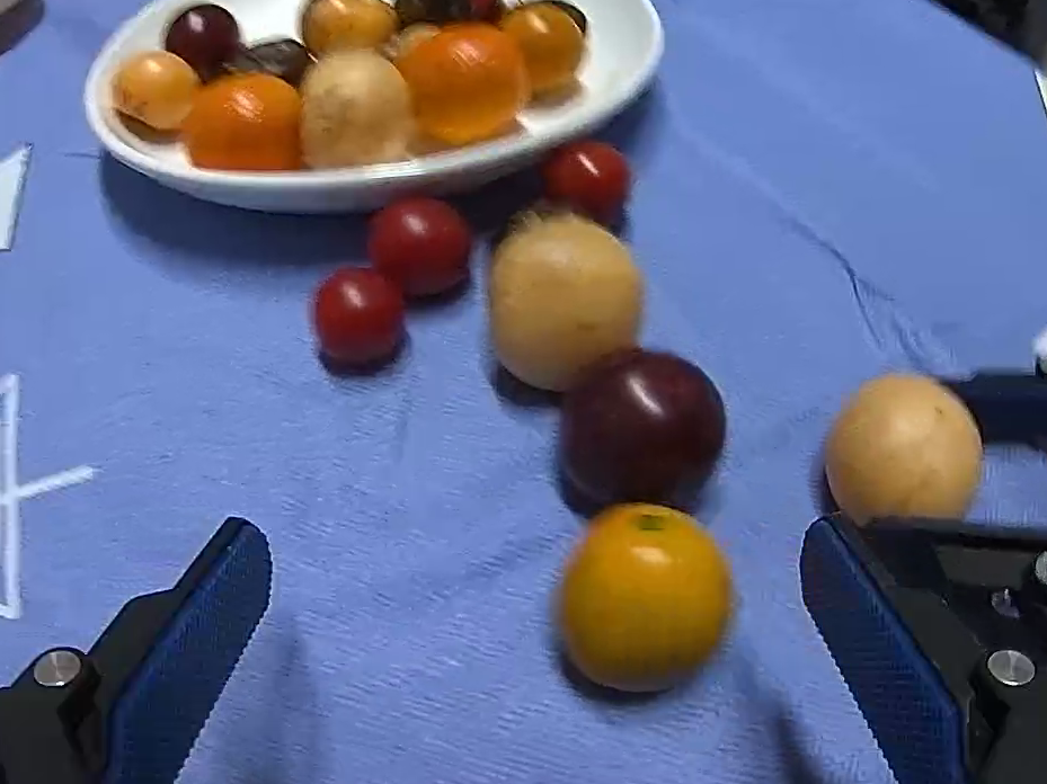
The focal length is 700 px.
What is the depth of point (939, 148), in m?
0.287
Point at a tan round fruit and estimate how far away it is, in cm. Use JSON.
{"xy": [904, 446], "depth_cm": 14.6}
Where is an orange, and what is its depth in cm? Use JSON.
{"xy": [645, 598], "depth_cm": 11.8}
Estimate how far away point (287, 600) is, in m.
0.146
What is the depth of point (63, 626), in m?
0.133
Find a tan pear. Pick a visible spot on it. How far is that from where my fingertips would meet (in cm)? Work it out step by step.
Where the fingertips would meet: pixel (535, 512), depth ≈ 13.1 cm
Tan pear: pixel (564, 300), depth ≈ 16.5 cm
Ahead = object depth − fingertip depth = 16.5 − 13.1 = 3.4 cm
Right of the fingertips ≈ 0.7 cm
Down from the fingertips ≈ -4.2 cm
Total distance = √(ahead² + right² + down²) = √(3.4² + 0.7² + (-4.2)²) = 5.4 cm
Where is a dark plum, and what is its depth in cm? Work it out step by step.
Position in the image: (642, 429)
Opposite edges: (559, 434), (726, 422)
Apparent size = √((726 − 559)² + (434 − 422)²) = 167 px
True size ≈ 3.8 cm
Depth = focal length × true size / apparent size = 700 × 3.8 / 167 = 15.9 cm
